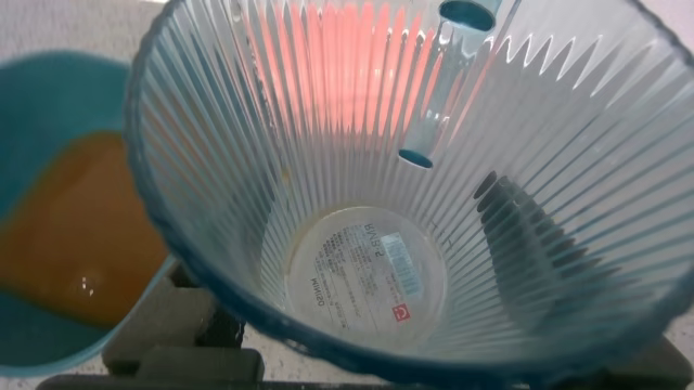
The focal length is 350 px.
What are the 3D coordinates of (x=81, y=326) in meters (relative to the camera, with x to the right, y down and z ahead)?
(-0.190, 0.093, 0.252)

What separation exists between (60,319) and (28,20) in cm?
34.6

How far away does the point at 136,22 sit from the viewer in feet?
1.30

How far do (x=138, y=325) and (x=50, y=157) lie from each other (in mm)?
329

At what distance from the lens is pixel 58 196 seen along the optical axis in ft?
0.99

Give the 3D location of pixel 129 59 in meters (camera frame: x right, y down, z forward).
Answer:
(-0.230, -0.150, 0.374)

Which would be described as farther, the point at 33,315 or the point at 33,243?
the point at 33,243

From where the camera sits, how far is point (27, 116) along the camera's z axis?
28.5cm

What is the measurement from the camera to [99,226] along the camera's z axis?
296 millimetres

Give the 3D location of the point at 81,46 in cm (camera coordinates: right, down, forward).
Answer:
(-28.4, -16.5, 37.6)

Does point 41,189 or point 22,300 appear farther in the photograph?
point 41,189

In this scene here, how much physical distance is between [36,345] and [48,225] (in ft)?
0.40

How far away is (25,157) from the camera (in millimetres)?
293

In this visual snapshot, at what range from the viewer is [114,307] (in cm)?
26.6

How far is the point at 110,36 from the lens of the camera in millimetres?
385

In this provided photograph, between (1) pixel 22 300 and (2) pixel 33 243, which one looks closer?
(1) pixel 22 300

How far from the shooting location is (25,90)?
0.28 metres

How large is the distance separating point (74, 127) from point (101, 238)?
10.7cm

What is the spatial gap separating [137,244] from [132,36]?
24.7 cm

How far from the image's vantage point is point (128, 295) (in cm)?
27.1
